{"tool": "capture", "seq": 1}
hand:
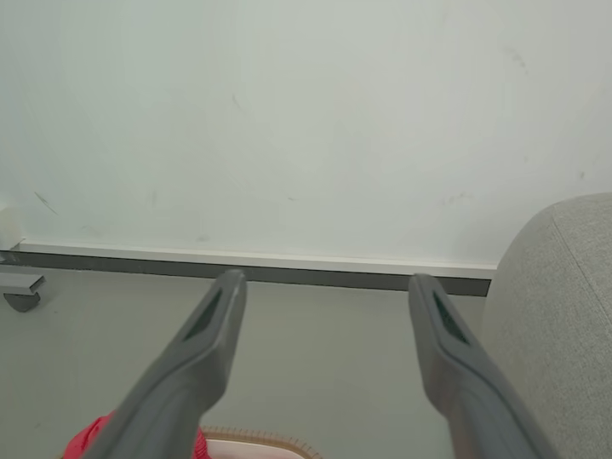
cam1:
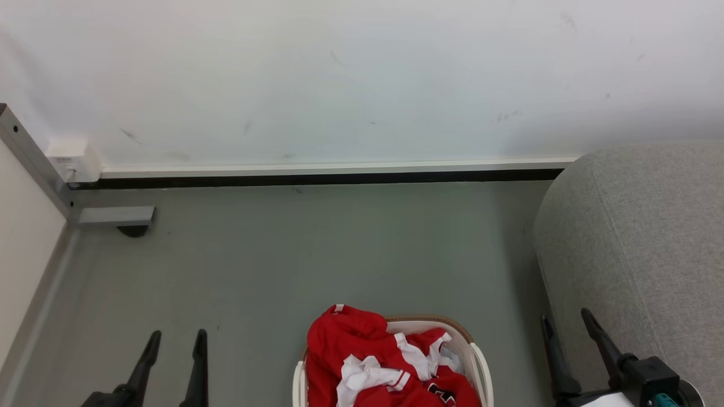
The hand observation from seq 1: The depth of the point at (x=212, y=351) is 0.086m.
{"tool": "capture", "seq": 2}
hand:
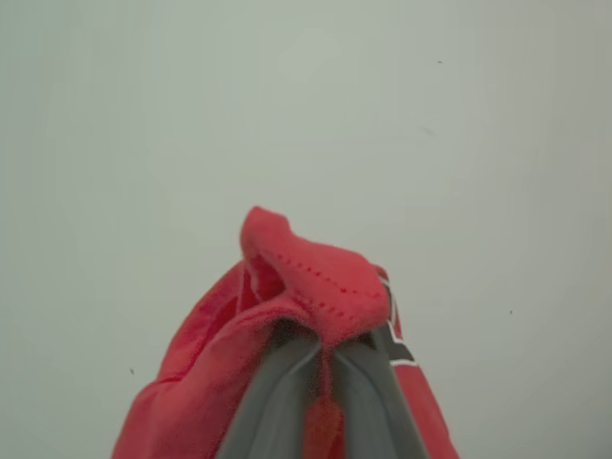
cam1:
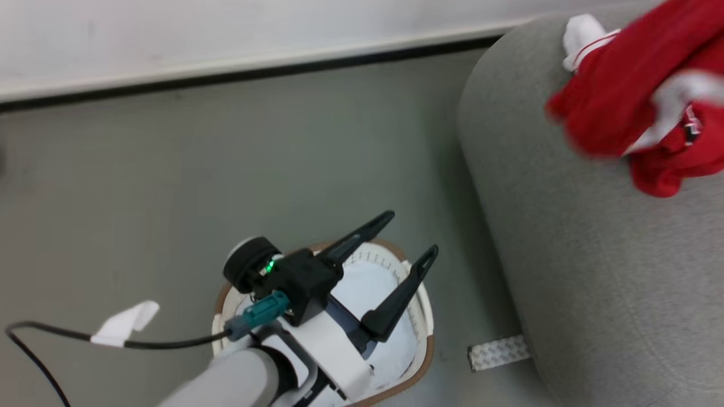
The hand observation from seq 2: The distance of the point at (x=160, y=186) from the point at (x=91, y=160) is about 0.074m.
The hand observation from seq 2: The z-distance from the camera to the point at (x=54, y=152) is 0.456m.
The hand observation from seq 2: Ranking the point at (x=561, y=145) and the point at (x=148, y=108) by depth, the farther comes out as the point at (x=561, y=145).
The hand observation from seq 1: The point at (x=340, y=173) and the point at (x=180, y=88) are 0.301m apart.
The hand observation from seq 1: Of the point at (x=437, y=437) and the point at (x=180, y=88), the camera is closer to the point at (x=437, y=437).
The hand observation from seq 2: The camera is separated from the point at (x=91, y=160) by 0.462m.
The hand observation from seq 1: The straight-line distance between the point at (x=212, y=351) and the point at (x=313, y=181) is 0.677m.
